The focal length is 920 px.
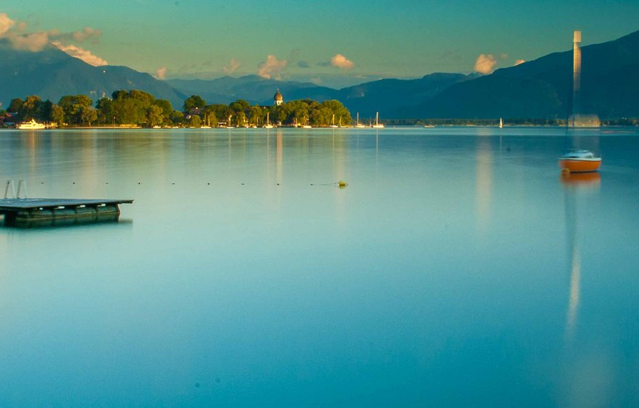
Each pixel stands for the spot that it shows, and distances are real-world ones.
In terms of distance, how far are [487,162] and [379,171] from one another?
48.7ft

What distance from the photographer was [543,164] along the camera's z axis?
6380cm

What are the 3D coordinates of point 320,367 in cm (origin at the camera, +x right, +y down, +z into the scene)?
(1, 186, 1045)

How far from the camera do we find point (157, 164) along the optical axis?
59259 mm

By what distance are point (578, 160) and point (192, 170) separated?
2122 cm

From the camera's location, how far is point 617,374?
10192 millimetres

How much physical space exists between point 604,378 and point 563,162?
40697mm

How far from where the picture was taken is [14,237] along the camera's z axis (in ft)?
69.7

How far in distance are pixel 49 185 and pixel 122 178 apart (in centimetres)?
620

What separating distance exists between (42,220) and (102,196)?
8.59 meters

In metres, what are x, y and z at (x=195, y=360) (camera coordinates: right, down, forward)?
(-1.46, 1.83, 10.73)

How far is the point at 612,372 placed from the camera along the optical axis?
1025 cm

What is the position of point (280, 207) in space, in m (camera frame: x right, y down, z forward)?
(-1.31, 0.12, 30.32)

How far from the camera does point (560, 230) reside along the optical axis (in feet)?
79.4

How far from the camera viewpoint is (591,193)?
37127 mm

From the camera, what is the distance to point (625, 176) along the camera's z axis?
48.6 meters

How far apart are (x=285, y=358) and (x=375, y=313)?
2915mm

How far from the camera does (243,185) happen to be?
134ft
